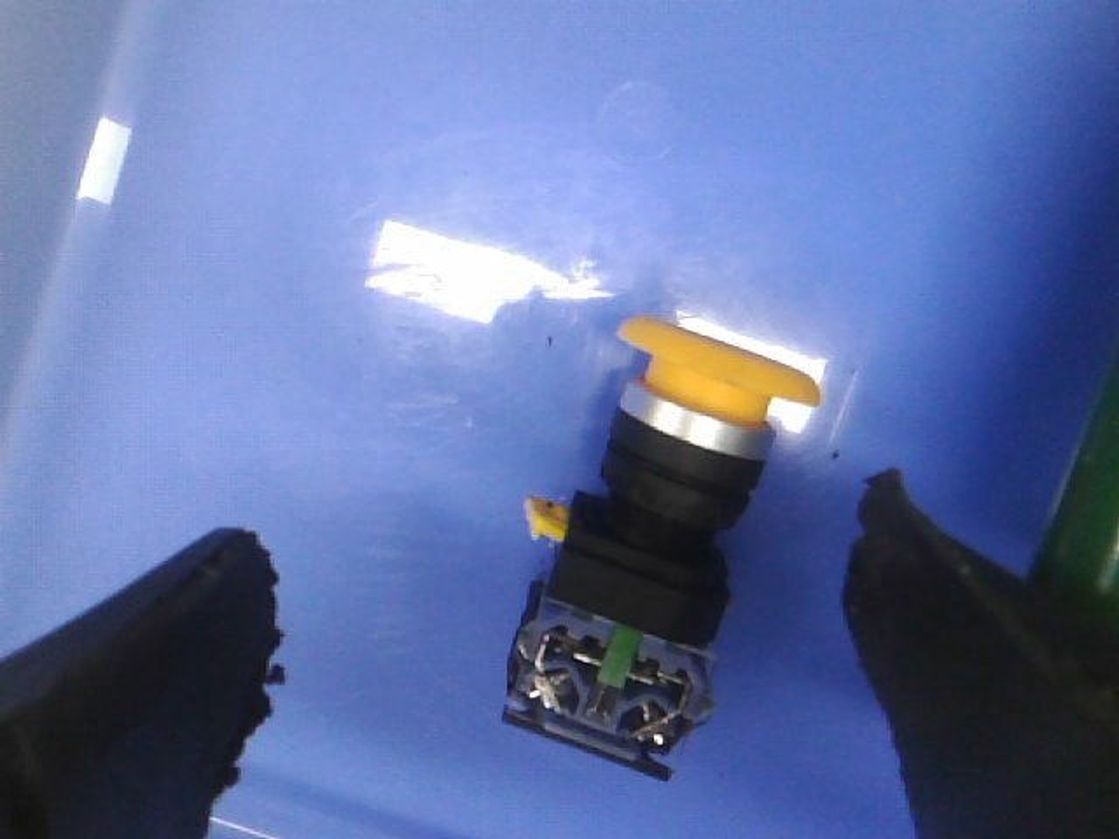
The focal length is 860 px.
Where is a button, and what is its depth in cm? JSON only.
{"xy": [656, 540], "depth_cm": 16.5}
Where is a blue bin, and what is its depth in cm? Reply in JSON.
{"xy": [315, 422], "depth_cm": 18.5}
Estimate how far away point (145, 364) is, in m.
0.19
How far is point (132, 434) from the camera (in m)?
0.19
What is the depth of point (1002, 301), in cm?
17.5
